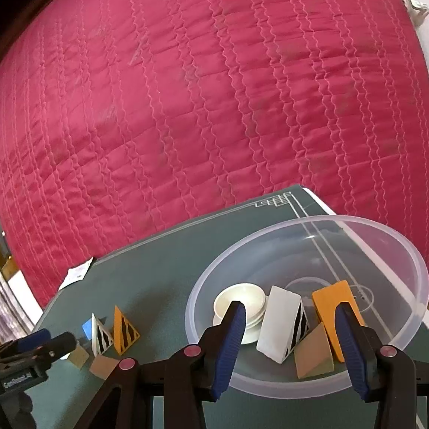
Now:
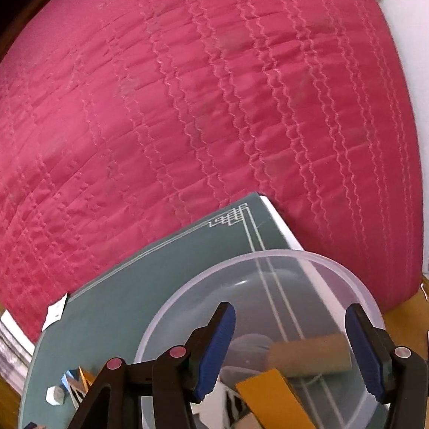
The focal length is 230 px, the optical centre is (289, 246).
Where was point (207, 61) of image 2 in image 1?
[268, 63]
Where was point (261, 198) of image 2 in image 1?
[304, 189]
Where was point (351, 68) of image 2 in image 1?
[389, 87]
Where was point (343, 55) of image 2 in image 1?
[383, 74]
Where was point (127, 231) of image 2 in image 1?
[170, 204]
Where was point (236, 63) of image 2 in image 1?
[293, 69]
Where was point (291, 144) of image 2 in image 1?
[333, 146]
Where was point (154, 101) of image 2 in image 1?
[216, 89]
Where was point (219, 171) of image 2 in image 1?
[268, 161]
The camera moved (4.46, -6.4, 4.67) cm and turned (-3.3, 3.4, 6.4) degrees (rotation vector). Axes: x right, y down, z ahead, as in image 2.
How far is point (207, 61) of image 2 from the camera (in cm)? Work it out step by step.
In image 1: (268, 63)
Lens distortion: too large to triangulate
Depth: about 33.4 cm
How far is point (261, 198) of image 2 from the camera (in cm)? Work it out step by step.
In image 1: (304, 189)
Lens distortion: small
Corrected for the turn = (304, 189) rotated by (3.3, -3.4, -6.4) degrees = (283, 174)
Parallax in y = 174 - 198 = -24 px
Pixels from centre = 174 - 246 = -72 px
Depth = (focal length * move down - pixels from centre * move ahead) / parallax = (230 * (-6.4) - (-72) * 4.67) / (-24) = (-1472 - (-336.24)) / (-24) = -1135.76 / (-24) = 47.3 cm
